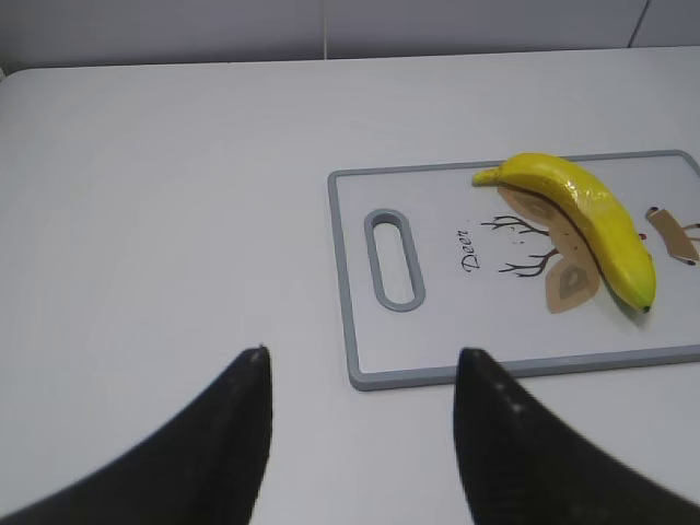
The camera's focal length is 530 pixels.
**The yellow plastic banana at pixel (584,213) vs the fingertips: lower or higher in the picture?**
higher

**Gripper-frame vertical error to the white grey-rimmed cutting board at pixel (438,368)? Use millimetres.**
down 142

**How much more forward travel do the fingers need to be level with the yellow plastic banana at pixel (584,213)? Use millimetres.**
331

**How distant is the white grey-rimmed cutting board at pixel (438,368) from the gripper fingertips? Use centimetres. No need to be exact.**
27

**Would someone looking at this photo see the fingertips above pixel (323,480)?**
yes

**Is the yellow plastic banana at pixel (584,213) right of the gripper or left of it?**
right

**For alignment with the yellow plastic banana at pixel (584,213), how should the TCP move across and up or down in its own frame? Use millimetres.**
right 189 and down 59

